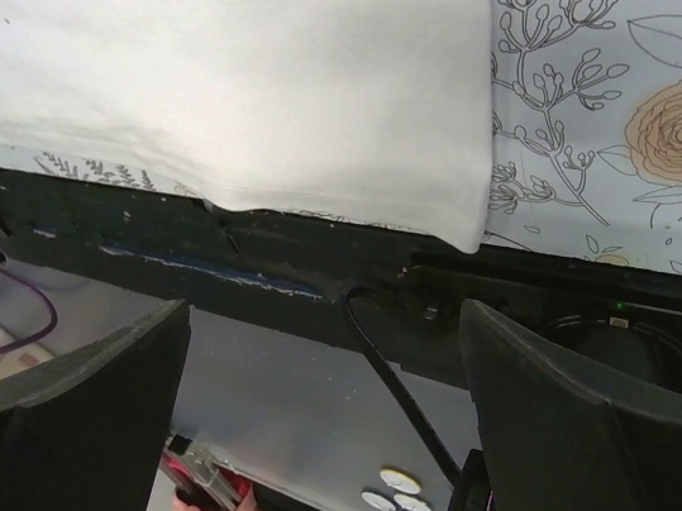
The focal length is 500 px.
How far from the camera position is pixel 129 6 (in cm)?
21.9

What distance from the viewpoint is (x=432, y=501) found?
1.649 ft

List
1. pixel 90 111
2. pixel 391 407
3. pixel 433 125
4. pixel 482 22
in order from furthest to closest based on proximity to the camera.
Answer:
pixel 391 407, pixel 90 111, pixel 433 125, pixel 482 22

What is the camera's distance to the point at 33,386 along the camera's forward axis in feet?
0.265

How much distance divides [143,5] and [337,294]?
18.7 centimetres

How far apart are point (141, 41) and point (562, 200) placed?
203mm

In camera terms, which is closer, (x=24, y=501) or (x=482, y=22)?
(x=24, y=501)

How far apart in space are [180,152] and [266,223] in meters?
0.063

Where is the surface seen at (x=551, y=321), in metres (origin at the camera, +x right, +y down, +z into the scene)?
(0.098, 0.031, 0.235)

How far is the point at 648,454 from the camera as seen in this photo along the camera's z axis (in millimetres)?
63

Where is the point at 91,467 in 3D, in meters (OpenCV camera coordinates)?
(-0.045, 0.038, 0.088)

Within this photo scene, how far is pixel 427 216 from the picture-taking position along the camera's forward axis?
236 mm

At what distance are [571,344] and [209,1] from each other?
21.1 centimetres

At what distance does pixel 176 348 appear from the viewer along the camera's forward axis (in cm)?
13.6

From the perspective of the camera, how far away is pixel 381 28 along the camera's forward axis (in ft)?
0.592

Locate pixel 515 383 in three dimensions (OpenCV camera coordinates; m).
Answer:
(0.037, 0.027, 0.107)

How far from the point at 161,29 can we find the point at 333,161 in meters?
0.099

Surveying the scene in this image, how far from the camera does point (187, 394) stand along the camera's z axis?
0.597 metres

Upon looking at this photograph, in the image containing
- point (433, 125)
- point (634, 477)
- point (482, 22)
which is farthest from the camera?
point (433, 125)

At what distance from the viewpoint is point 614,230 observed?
0.657ft

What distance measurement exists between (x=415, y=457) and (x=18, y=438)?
0.420 metres

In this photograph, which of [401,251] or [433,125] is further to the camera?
[401,251]

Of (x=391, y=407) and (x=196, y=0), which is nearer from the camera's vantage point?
(x=196, y=0)
